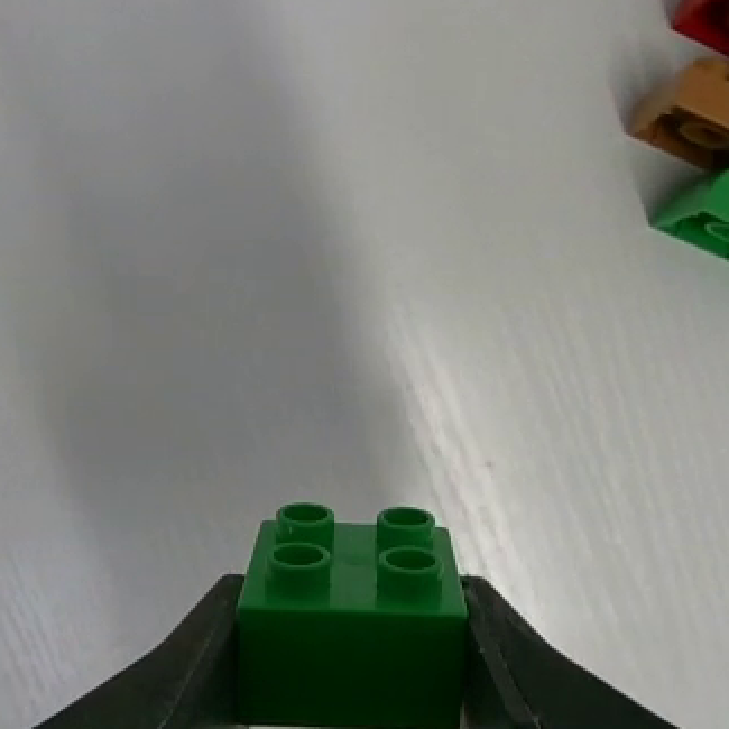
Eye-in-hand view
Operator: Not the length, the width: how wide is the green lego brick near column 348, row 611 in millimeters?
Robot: The width of the green lego brick near column 348, row 611 is 31 mm.
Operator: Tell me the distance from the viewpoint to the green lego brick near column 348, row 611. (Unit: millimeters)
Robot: In camera coordinates, the green lego brick near column 348, row 611 has a depth of 119 mm.
